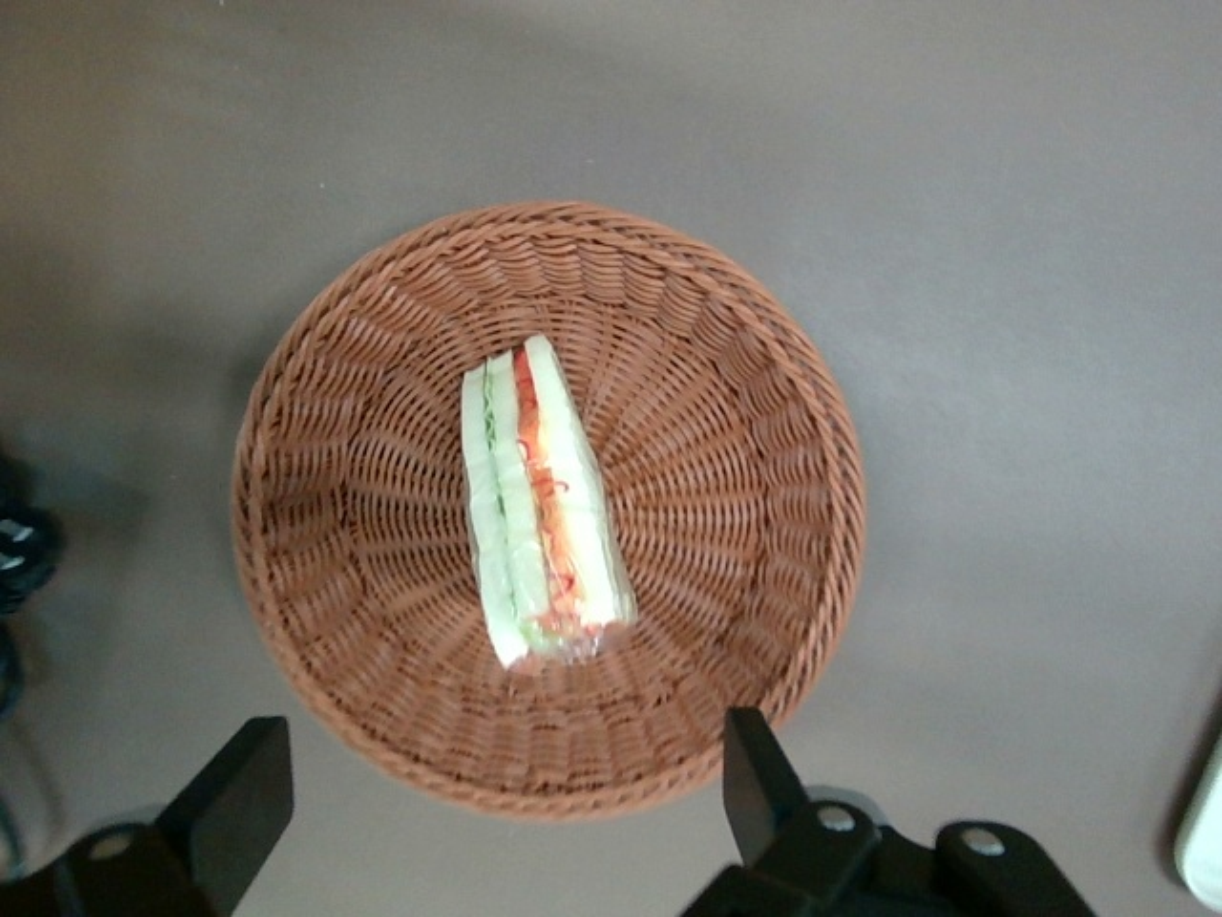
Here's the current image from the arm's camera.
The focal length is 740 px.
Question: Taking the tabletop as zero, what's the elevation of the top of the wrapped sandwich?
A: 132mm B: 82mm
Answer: A: 132mm

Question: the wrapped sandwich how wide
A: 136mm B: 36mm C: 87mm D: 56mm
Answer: D: 56mm

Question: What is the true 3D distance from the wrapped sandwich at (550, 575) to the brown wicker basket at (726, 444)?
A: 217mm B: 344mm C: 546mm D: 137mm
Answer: D: 137mm

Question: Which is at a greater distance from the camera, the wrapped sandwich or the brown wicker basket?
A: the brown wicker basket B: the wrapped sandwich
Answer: A: the brown wicker basket

